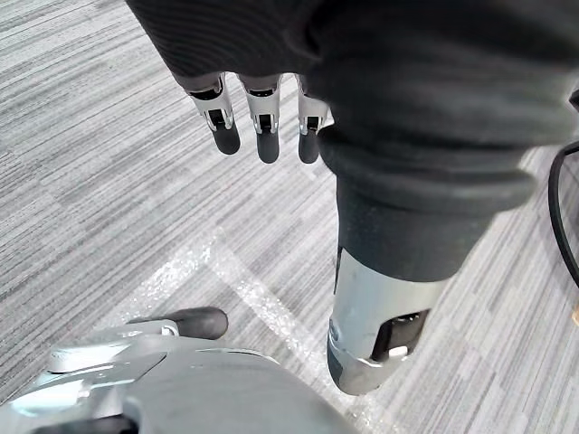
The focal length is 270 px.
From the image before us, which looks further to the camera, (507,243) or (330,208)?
(507,243)

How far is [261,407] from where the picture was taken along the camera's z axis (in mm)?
138

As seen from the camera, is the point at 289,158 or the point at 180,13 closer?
the point at 180,13

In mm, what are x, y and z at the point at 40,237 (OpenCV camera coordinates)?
(-451, 21, 479)

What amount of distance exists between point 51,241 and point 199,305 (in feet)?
0.917

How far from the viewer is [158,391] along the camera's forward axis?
143 mm

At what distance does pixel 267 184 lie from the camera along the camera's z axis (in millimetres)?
635

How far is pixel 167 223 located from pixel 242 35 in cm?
54.1

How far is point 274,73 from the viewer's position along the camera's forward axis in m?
0.082

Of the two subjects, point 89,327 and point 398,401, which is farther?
point 398,401

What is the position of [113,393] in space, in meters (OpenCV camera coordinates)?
(-0.099, 0.091, 0.147)

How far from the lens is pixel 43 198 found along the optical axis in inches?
19.43

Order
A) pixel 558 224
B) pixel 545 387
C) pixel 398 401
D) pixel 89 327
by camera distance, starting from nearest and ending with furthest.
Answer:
pixel 89 327 → pixel 398 401 → pixel 545 387 → pixel 558 224

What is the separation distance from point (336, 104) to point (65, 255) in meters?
0.600

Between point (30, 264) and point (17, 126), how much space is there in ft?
0.865

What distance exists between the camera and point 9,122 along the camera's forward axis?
50.1 centimetres

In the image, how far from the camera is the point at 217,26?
0.068 metres

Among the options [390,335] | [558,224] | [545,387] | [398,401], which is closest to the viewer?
[390,335]

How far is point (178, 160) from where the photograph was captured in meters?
0.583

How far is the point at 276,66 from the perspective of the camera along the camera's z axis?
77 millimetres

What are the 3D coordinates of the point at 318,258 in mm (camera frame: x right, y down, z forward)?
(51, 77, 641)

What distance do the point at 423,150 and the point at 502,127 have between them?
0.014 m

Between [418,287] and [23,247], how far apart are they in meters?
0.640
